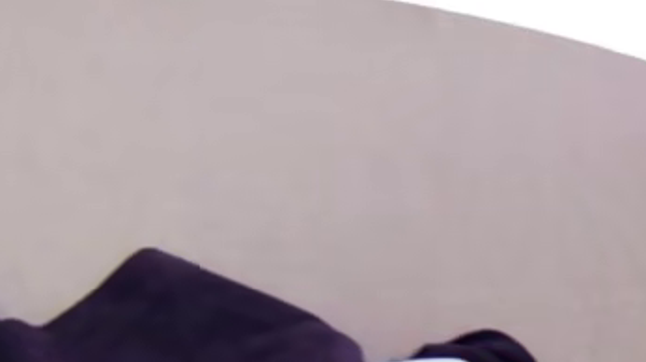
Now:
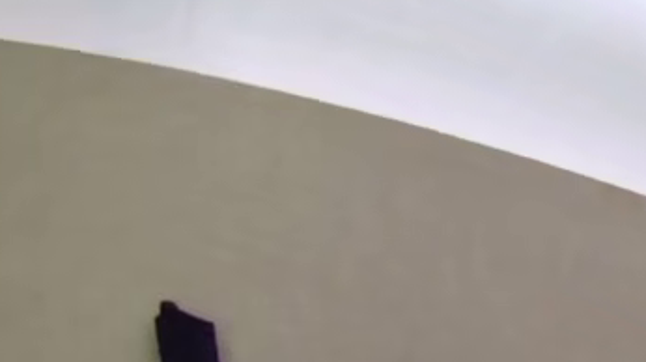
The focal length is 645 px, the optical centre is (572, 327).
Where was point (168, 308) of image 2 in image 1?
out of view
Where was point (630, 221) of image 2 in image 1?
[417, 35]
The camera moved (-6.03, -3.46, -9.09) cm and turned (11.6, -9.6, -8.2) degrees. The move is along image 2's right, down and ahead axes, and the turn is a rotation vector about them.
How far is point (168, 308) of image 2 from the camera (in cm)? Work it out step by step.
Same point in image 1: out of view, so can't triangulate
Estimated depth ≈ 29.6 cm
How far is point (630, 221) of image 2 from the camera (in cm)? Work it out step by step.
Same point in image 1: (417, 35)
Lens distortion: too large to triangulate
Estimated depth ≈ 53.9 cm
